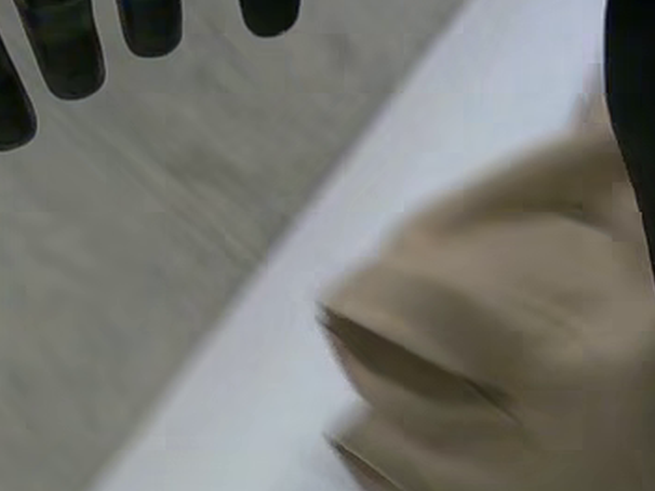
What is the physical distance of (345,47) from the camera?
711 mm

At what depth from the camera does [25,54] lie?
0.58 m

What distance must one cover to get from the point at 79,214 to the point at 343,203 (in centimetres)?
21.8

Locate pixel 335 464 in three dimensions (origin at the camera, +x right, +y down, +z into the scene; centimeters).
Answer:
(0.4, 9.9, 32.3)

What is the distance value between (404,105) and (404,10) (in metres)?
0.13

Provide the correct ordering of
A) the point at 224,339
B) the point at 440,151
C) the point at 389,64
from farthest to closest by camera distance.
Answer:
the point at 389,64
the point at 224,339
the point at 440,151

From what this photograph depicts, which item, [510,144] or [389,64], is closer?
[510,144]

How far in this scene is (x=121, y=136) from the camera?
0.62 meters

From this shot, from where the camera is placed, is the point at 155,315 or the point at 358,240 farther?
the point at 155,315

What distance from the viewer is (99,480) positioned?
59.1 cm

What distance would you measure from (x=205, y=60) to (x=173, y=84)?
3.7cm

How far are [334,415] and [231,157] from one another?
0.35m

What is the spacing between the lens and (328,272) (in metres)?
0.51

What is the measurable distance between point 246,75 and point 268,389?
0.33 metres

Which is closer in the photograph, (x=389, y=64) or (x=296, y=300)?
(x=296, y=300)

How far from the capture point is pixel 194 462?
17.98 inches

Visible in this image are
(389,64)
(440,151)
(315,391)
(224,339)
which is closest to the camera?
(315,391)

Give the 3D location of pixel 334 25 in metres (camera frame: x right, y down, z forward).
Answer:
(0.005, -0.206, 0.707)

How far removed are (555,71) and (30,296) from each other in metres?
0.42

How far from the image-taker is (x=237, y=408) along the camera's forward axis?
46.3 cm

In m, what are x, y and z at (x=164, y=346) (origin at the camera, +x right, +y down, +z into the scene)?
(-0.141, 0.088, 0.623)

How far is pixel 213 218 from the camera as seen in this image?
64.7 cm

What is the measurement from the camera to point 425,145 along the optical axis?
0.54m
